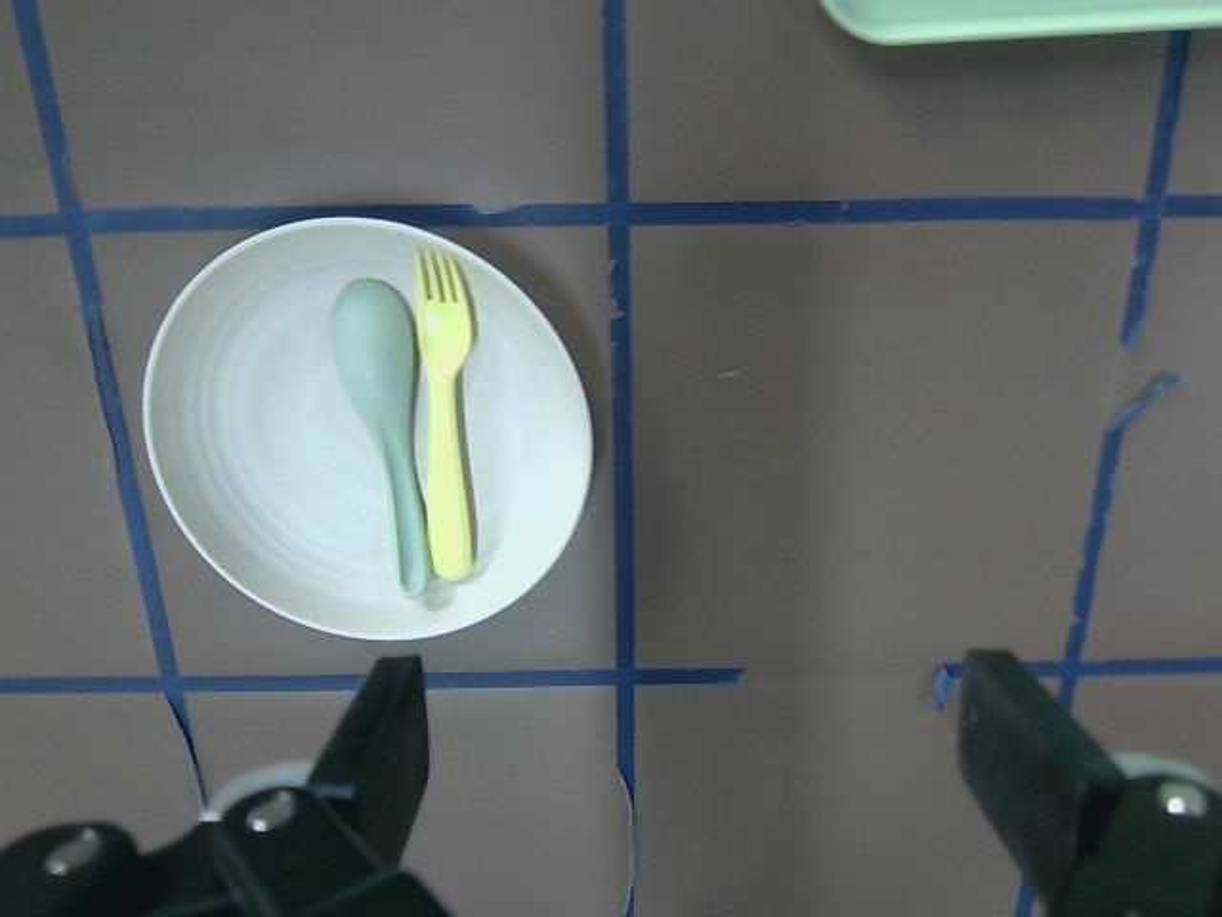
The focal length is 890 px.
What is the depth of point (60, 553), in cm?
44.2
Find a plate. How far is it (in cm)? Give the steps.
Location: (251, 480)
Endpoints: (161, 326), (573, 532)
Size in the image = sqrt((573 - 161)**2 + (532 - 326)**2) = 461 px
Physical size ~ 20.2 cm
Distance from the camera = focal length * physical size / size in the image = 890 * 20.2 / 461 = 39.0 cm
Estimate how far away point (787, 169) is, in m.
0.39
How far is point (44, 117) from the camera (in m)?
0.38
